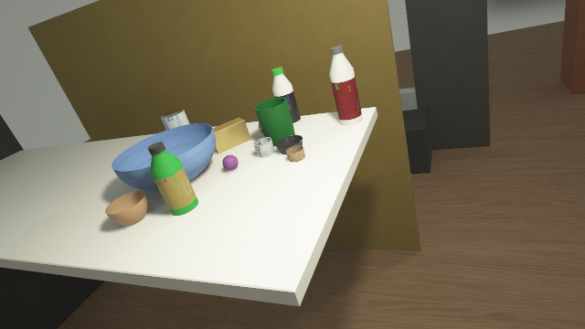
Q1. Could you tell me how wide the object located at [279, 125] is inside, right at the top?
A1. approximately 7.4 cm

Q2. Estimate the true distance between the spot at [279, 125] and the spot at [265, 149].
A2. approximately 7.1 cm

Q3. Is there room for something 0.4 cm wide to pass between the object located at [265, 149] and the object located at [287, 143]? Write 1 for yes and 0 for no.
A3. 1

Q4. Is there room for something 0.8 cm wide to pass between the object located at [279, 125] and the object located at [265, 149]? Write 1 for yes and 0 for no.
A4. 1

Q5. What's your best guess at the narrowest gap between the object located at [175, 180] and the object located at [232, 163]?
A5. approximately 10.4 cm

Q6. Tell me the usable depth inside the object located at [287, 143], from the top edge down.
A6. approximately 1.8 cm

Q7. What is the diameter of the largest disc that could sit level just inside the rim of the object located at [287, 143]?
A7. approximately 6.4 cm

